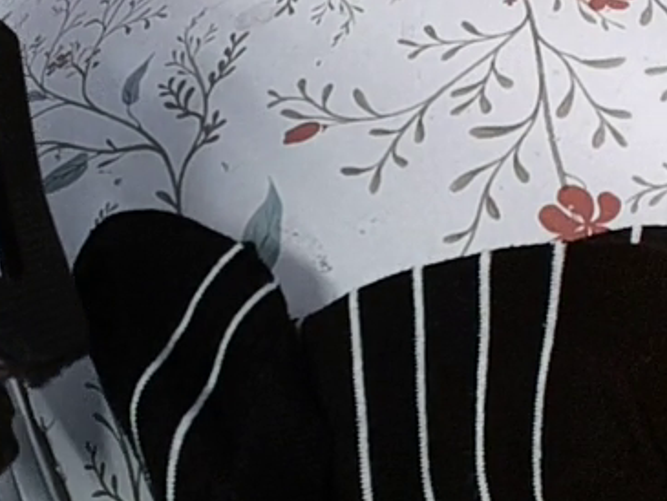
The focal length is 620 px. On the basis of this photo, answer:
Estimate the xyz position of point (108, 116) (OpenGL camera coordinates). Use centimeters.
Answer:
(-8.0, 4.9, -21.2)

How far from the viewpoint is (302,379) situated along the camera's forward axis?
113 mm

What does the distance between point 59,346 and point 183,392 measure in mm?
28

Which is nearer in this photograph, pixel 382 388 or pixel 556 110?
pixel 382 388

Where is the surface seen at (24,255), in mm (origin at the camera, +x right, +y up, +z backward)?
(-51, -1, -94)

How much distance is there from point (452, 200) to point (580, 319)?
42mm

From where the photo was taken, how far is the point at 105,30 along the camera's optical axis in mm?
261

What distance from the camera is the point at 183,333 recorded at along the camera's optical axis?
117 mm

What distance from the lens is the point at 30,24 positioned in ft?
1.06

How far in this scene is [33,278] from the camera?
3.62 inches

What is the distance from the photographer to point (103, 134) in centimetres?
20.6

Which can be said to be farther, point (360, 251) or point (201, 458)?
point (360, 251)

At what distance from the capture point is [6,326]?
3.23 inches

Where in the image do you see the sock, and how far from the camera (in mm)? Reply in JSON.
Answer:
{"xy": [529, 443], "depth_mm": 93}

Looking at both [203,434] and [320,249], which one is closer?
[203,434]

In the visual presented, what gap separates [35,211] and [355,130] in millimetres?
83

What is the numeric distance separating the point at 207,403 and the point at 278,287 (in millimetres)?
32

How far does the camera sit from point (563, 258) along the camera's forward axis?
0.343 ft
